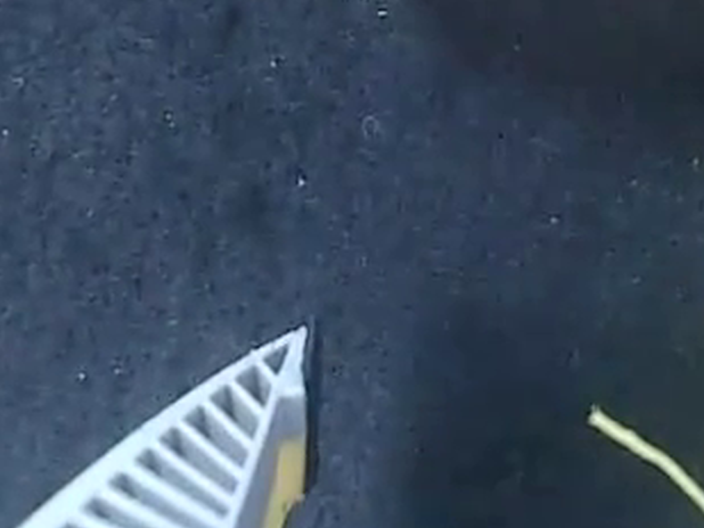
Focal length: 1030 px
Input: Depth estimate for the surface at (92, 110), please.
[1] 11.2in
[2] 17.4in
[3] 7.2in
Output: [3]
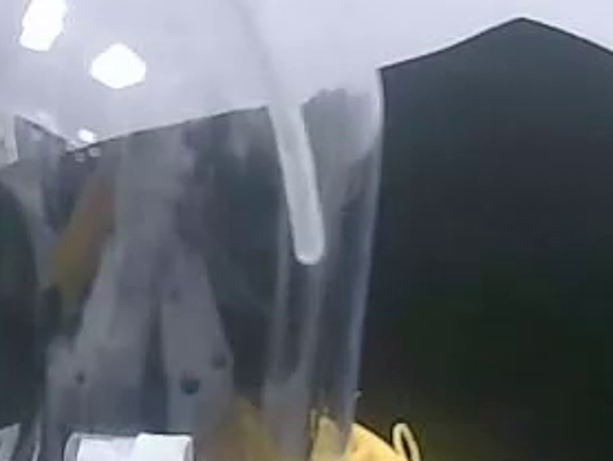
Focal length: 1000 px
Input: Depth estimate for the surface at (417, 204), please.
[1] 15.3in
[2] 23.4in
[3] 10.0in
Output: [2]
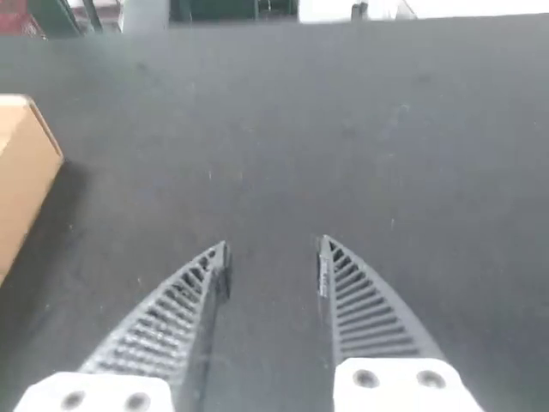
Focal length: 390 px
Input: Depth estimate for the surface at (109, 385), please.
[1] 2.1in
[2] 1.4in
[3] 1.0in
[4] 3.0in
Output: [4]
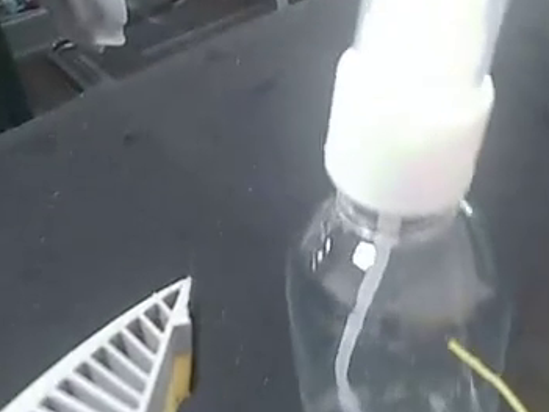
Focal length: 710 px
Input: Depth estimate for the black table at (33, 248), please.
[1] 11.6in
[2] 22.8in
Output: [1]
